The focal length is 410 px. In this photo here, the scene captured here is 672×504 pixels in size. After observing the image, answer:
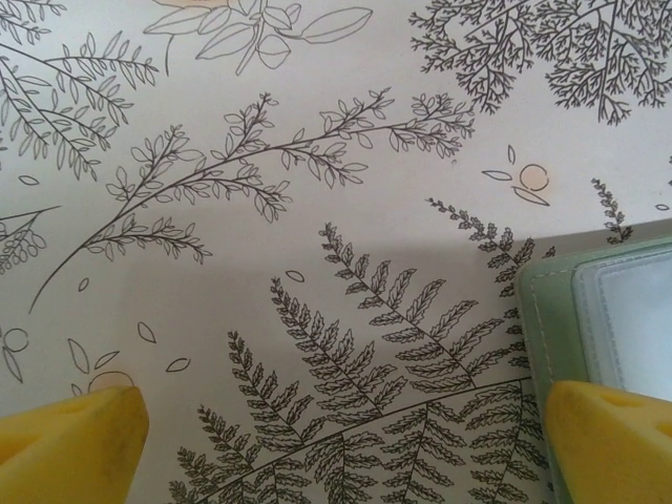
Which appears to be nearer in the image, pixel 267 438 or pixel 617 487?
pixel 617 487

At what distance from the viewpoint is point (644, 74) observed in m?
0.11

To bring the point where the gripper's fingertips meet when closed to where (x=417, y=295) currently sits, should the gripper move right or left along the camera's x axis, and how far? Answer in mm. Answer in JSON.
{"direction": "right", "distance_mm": 18}

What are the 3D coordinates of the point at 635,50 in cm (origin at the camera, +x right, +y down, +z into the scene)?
(7.9, -5.4, 10.9)

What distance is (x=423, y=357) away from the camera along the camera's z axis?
0.345 ft

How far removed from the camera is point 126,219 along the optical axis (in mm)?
111

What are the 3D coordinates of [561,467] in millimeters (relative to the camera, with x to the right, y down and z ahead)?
(50, 48, 91)

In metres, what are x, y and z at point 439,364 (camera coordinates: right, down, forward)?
(0.026, 0.029, 0.105)

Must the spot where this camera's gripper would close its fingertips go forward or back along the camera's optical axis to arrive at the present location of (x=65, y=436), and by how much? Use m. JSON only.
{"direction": "back", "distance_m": 0.025}

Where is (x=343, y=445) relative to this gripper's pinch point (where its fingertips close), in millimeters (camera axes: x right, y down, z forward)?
(-1, 15, 11)

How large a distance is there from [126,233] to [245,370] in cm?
4.9

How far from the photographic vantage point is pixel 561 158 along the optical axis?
10.7cm

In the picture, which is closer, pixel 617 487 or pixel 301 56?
pixel 617 487

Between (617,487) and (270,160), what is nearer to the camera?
(617,487)

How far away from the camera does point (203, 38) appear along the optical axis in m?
0.11

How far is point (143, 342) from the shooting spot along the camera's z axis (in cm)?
10.9

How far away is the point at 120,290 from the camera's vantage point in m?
0.11

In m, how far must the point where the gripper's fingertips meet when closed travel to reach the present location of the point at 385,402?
0.02

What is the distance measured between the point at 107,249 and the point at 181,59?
0.187 ft

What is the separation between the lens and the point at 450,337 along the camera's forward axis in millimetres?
105

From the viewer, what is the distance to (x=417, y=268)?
4.21 inches

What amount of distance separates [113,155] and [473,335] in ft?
0.36

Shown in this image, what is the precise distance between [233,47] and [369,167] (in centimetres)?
5.1

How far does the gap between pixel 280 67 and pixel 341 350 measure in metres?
0.08

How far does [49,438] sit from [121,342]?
0.143 ft
